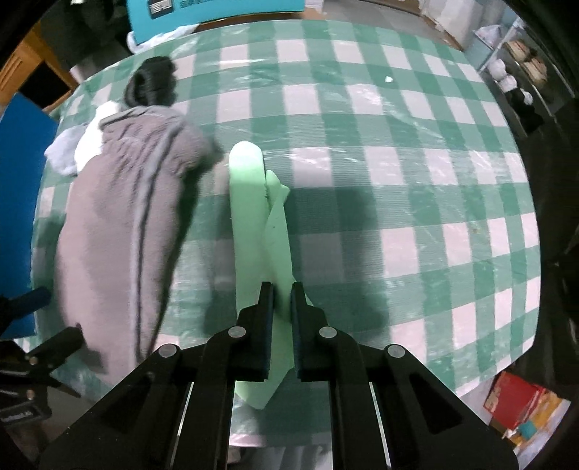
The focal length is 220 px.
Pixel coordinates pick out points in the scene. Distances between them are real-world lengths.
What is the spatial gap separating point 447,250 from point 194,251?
196 mm

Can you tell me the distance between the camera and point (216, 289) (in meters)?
0.146

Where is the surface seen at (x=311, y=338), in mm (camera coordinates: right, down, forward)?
(11, 39, 76)

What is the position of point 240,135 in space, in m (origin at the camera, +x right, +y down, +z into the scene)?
(-0.033, -0.081, 0.168)

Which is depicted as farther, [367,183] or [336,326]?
[367,183]

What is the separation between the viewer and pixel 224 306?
14.3cm

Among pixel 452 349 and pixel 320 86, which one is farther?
pixel 320 86

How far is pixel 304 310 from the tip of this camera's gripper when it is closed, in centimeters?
3.8

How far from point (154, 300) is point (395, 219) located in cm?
17.9

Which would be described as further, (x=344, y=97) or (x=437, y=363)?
(x=344, y=97)

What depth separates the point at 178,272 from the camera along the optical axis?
14.9cm

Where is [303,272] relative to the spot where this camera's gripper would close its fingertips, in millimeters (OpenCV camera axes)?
(14, -11, 18)

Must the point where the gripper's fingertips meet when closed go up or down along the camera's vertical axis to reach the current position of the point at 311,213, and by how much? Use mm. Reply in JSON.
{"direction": "up", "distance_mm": 51}

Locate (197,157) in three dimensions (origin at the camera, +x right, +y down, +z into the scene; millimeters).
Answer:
(-54, -50, 133)

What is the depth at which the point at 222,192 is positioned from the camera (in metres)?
0.161

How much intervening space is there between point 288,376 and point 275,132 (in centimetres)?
18.2

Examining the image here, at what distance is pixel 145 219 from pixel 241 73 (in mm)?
164

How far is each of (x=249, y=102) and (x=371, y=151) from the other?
0.112 metres

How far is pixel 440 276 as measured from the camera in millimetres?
139

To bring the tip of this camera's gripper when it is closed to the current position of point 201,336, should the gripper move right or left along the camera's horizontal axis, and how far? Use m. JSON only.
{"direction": "left", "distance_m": 0.056}

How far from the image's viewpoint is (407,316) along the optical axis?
0.136 metres

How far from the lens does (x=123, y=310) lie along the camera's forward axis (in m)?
0.114

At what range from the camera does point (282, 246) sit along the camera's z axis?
0.135 m

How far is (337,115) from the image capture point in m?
0.167

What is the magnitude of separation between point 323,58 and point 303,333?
0.773 feet
